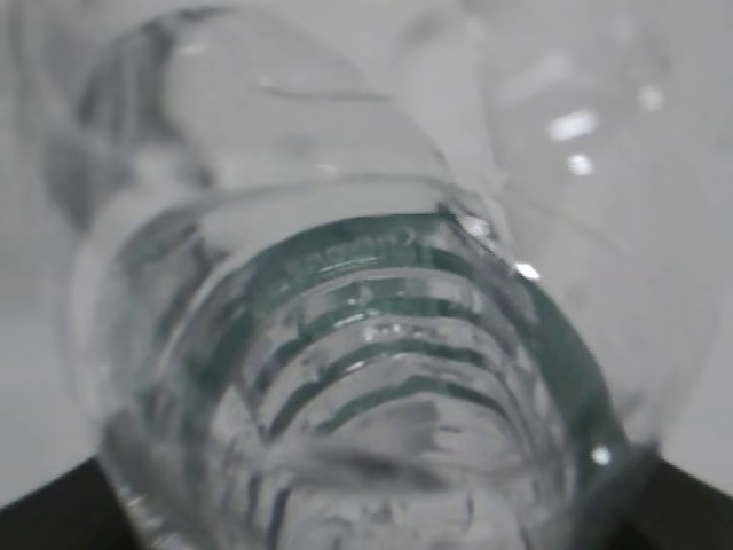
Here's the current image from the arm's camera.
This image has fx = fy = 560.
I want to know how far point column 83, row 434 is from the camera.

~214 mm

Point column 16, row 304 to point column 45, row 440, how far?

~51 mm

Can you tell how far point column 23, row 292 is from the camera?

~214 mm

I'd like the distance from the camera to point column 16, row 304.

~211 mm

Find the distance between point column 34, row 399 and point column 83, row 434.

~22 mm

Estimate depth: point column 34, row 399.

~206 mm

How far off is point column 45, row 440 from whoever took this picture?

~204 mm

